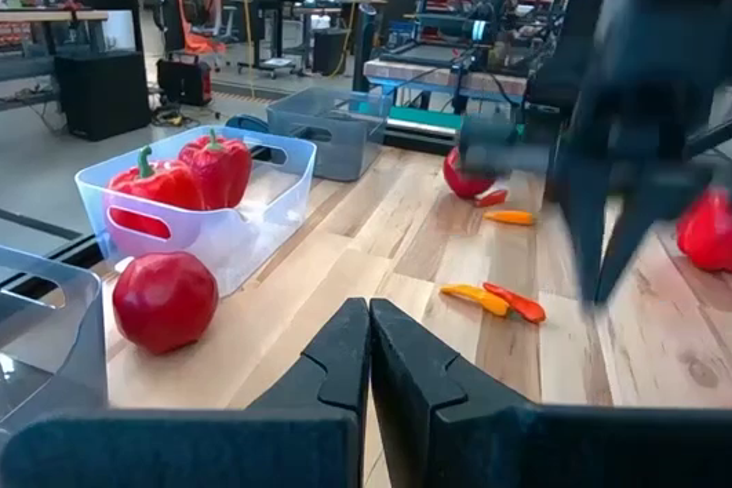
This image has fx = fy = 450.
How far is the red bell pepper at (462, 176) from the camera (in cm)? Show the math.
Actual span ≈ 5.9 cm
Opposite edges: (444, 160), (480, 192)
Span in the image = √((480 - 444)² + (192 - 160)²) = 48 px
Distance from the camera = focal length × actual span / span in the image = 450 × 5.9 / 48 = 55.3 cm
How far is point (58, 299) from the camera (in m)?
0.34
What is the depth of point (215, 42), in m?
4.84
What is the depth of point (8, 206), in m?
2.39
